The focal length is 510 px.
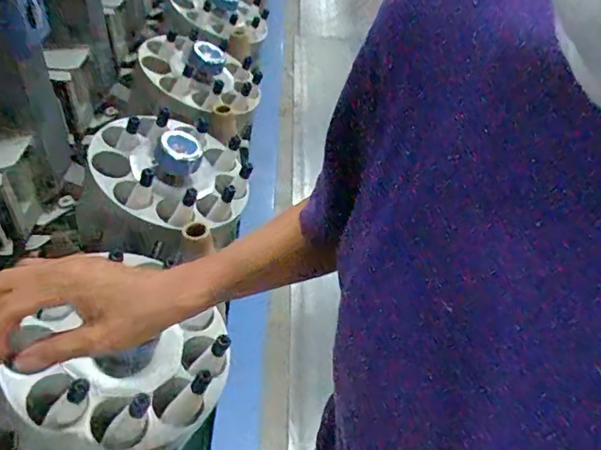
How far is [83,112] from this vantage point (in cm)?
103.6

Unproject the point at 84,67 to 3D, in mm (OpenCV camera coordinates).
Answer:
(-369, -269, 873)

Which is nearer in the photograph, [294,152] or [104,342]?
[104,342]

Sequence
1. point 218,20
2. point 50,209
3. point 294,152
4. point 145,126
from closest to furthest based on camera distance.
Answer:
point 145,126 → point 50,209 → point 218,20 → point 294,152

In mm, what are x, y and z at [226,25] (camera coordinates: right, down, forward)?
(-154, -413, 1061)

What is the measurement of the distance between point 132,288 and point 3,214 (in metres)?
0.554

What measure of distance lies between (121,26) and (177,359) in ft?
2.840

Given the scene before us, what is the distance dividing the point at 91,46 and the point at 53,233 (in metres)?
0.469

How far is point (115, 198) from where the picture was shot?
72.6 centimetres

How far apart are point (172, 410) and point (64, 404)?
0.116 m

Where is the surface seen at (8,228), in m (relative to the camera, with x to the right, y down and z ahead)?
(-0.475, 0.005, 0.831)

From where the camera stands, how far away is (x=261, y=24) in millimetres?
1240

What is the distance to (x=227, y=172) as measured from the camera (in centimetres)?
85.7

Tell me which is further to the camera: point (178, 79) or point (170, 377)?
point (178, 79)

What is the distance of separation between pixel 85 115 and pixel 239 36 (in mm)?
363

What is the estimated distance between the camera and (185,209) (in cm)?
74.1

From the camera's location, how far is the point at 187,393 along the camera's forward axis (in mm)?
573

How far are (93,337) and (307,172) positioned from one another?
6.726 feet

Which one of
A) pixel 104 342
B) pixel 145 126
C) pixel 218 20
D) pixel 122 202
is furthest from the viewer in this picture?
pixel 218 20

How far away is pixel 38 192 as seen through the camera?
0.840m

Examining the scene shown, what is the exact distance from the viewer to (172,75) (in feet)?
3.152

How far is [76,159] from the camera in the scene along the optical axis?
1.032 meters

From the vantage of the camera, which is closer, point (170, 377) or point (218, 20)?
point (170, 377)
